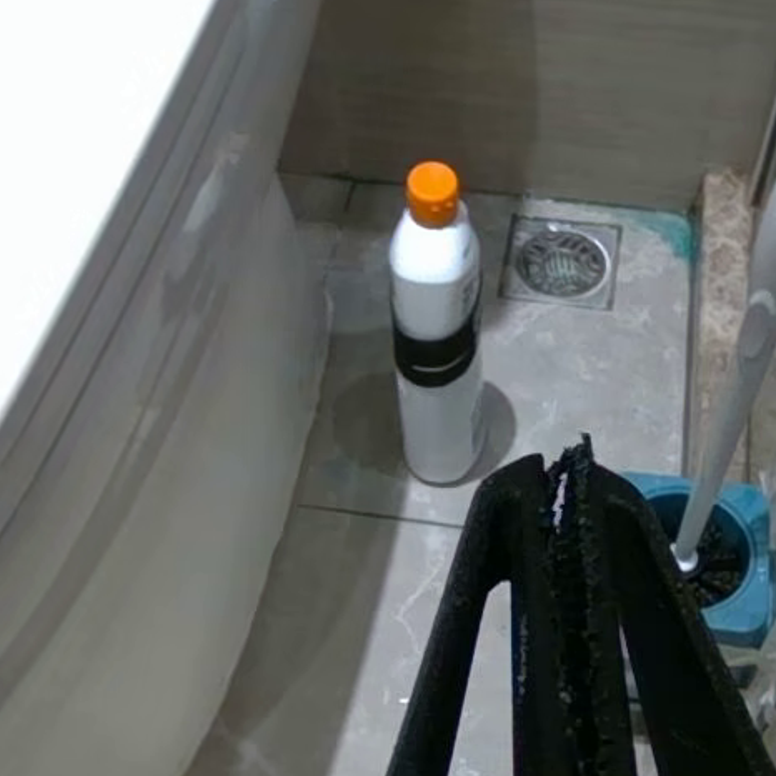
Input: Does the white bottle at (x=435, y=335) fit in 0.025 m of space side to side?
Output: No.
